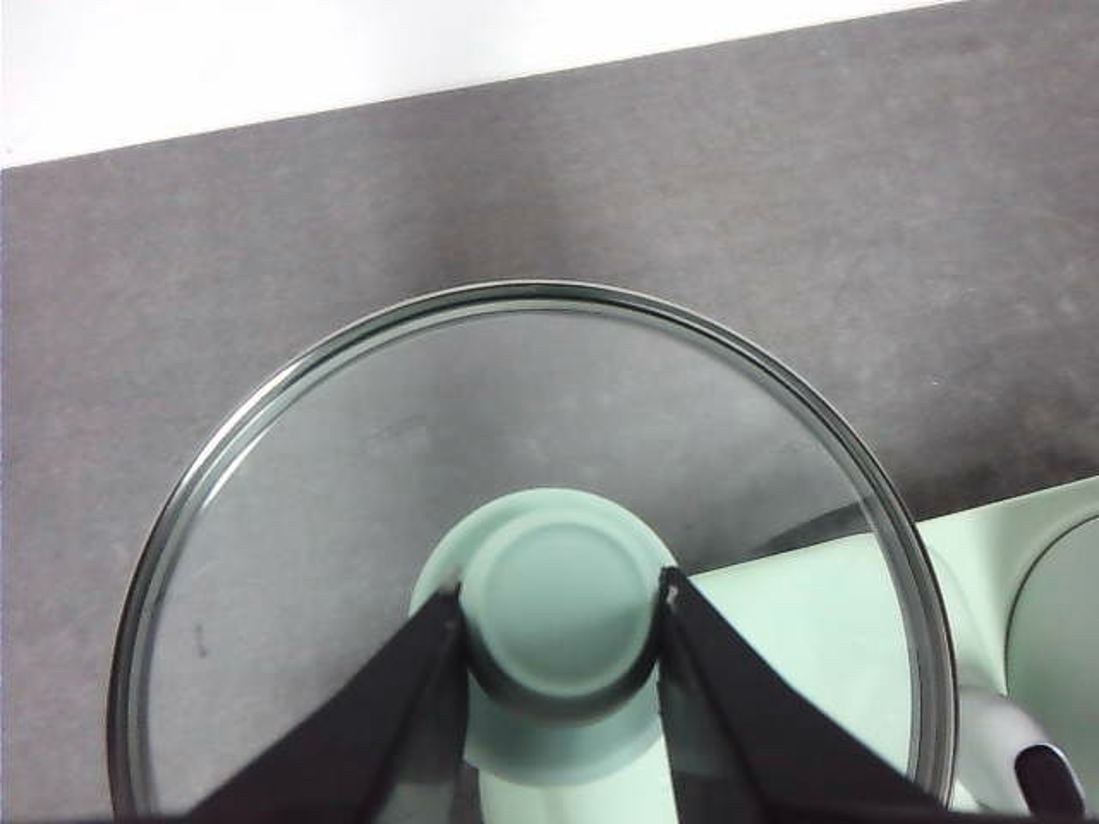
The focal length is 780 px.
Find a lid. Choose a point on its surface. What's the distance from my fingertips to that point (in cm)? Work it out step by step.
Where the fingertips would meet: pixel (568, 600), depth ≈ 12.3 cm
Lid: pixel (337, 428), depth ≈ 16.8 cm
Ahead = object depth − fingertip depth = 16.8 − 12.3 = 4.5 cm
Right of the fingertips ≈ -4.9 cm
Down from the fingertips ≈ -2.6 cm
Total distance = √(ahead² + right² + down²) = √(4.5² + (-4.9)² + (-2.6)²) = 7.1 cm
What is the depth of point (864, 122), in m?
0.469
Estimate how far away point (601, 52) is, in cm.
47.4
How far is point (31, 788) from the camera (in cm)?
33.4
